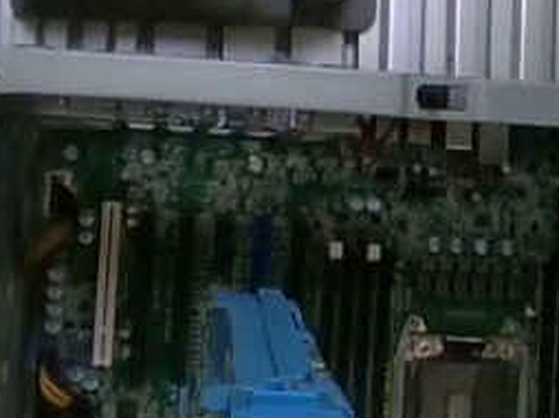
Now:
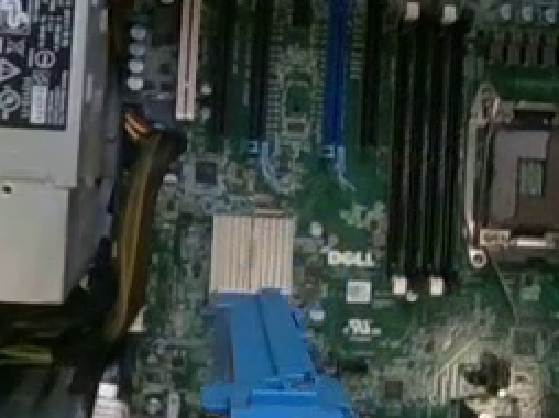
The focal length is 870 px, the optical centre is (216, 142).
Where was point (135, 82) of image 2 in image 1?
[52, 326]
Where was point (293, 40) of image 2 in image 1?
[216, 275]
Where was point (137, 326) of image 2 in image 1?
out of view
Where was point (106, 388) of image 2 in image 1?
out of view
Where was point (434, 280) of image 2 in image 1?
out of view
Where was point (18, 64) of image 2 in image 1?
out of view
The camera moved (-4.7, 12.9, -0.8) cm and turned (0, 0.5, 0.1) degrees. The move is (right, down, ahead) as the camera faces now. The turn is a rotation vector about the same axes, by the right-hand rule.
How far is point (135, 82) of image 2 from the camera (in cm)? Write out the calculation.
In image 1: (52, 326)
Lens distortion: small
Without the rotation = (52, 326) rotated by (0, -0.5, -0.1) degrees = (44, 327)
Parallax in y = 327 - 82 = 245 px
Pixels from centre = 327 - 142 = 185 px
Depth = (focal length · move down - pixels from centre · move ahead) / parallax = (870 · 12.9 - 185 · (-0.8)) / 245 = (11223 - (-148)) / 245 = 11371 / 245 = 46.4 cm
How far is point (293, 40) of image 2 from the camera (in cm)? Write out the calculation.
In image 1: (216, 275)
Lens distortion: small
Without the rotation = (216, 275) rotated by (0, -0.5, -0.1) degrees = (209, 275)
Parallax in y = 275 - 40 = 235 px
Pixels from centre = 275 - 142 = 133 px
Depth = (focal length · move down - pixels from centre · move ahead) / parallax = (870 · 12.9 - 133 · (-0.8)) / 235 = (11223 - (-106.4)) / 235 = 11329.4 / 235 = 48.2 cm
